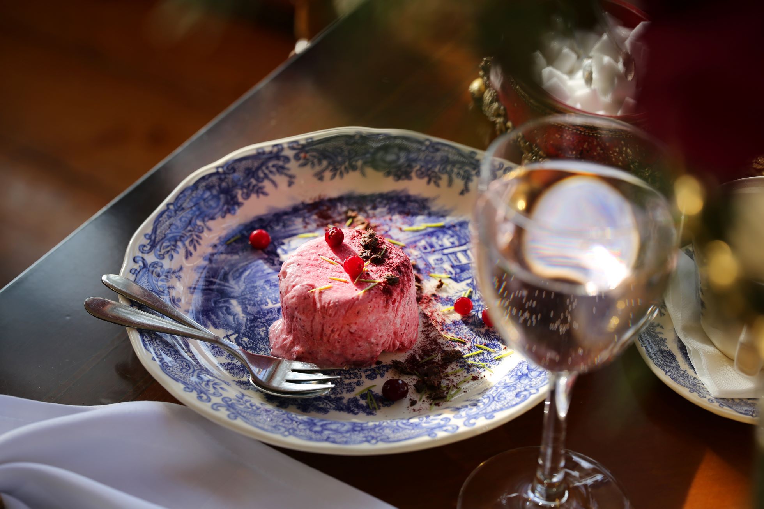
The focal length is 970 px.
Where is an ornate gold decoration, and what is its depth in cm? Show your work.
Position in the image: (489, 99)
Edges: (480, 62), (502, 132)
Span in pixels = √((502 - 480)² + (132 - 62)²) = 73 px
Physical span ≈ 5.1 cm
Distance from the camera = focal length · physical span / span in pixels = 970 · 5.1 / 73 = 67.8 cm
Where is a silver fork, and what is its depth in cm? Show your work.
Position in the image: (257, 365)
Edges: (92, 297), (328, 391)
Span in pixels = √((328 - 92)² + (391 - 297)²) = 254 px
Physical span ≈ 13.1 cm
Distance from the camera = focal length · physical span / span in pixels = 970 · 13.1 / 254 = 50.0 cm
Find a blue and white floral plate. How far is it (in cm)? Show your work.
Position in the image: (249, 286)
Edges: (142, 225), (545, 375)
Span in pixels = √((545 - 142)² + (375 - 225)²) = 430 px
Physical span ≈ 25.9 cm
Distance from the camera = focal length · physical span / span in pixels = 970 · 25.9 / 430 = 58.4 cm
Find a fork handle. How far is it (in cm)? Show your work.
Position in the image: (147, 321)
Edges: (85, 303), (237, 349)
Span in pixels = √((237 - 85)² + (349 - 303)²) = 159 px
Physical span ≈ 8.2 cm
Distance from the camera = focal length · physical span / span in pixels = 970 · 8.2 / 159 = 50.0 cm
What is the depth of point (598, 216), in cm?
40.5
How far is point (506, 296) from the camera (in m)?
0.376
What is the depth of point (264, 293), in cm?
57.4
